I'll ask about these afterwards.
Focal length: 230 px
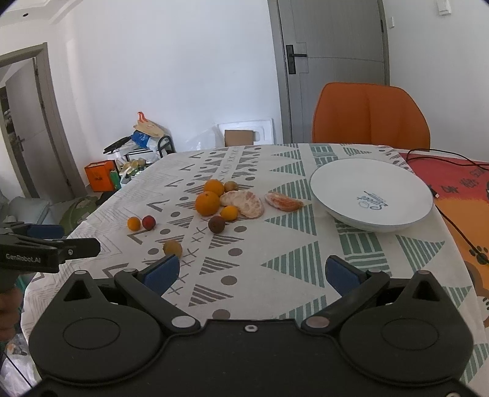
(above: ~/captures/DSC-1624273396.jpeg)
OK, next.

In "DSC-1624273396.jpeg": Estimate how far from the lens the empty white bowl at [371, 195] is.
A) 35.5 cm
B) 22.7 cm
A
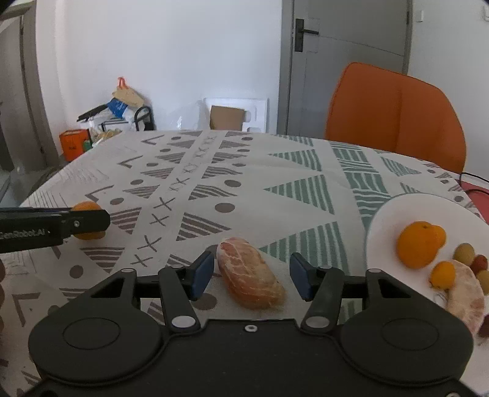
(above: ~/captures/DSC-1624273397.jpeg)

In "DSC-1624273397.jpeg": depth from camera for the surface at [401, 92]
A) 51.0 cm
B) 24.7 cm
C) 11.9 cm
A
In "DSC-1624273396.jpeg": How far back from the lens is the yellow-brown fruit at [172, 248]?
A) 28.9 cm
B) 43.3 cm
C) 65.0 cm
A
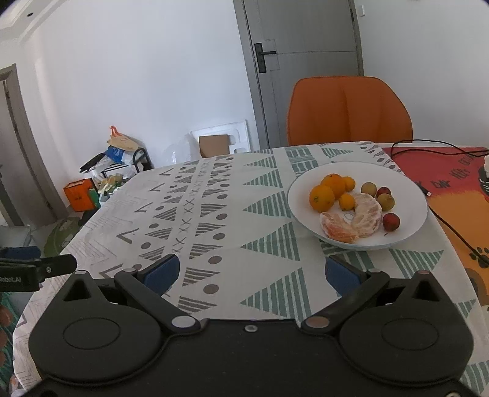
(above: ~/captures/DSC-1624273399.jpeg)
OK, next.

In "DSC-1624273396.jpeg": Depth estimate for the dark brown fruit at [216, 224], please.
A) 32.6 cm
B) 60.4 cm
A
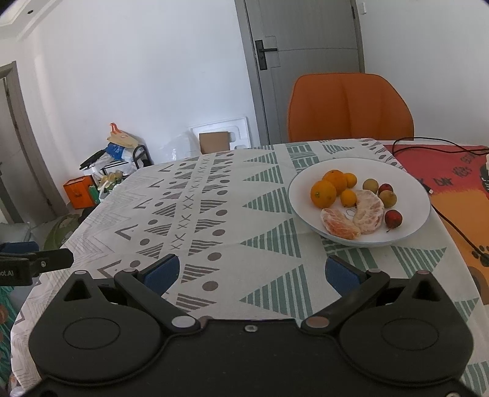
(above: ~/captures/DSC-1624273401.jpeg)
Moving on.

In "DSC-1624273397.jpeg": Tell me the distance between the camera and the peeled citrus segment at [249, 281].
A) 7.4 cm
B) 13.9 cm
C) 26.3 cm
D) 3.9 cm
B
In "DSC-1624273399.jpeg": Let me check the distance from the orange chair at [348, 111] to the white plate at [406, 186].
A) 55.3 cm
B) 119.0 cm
A
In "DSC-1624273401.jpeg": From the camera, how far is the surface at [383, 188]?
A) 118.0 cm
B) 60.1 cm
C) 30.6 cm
C
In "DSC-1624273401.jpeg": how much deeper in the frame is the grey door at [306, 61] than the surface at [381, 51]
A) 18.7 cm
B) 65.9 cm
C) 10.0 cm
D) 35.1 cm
D
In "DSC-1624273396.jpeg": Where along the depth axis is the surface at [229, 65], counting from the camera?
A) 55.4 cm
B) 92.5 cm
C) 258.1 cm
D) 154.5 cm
D
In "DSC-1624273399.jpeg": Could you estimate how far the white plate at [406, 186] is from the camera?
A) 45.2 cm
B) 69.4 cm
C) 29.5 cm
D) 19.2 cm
C
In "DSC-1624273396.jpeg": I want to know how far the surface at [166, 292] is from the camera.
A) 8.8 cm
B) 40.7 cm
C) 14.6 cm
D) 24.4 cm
D
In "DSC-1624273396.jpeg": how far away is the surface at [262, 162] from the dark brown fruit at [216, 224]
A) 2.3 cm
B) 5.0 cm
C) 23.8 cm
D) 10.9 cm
C
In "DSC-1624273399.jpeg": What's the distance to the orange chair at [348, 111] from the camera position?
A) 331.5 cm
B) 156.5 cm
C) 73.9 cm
C
